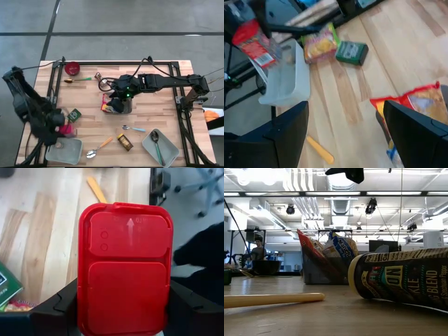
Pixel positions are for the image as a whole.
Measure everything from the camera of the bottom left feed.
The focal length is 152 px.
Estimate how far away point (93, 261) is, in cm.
7.2
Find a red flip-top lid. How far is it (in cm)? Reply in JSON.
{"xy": [124, 265], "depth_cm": 7.2}
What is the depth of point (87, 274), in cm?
7.2
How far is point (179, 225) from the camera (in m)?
1.54
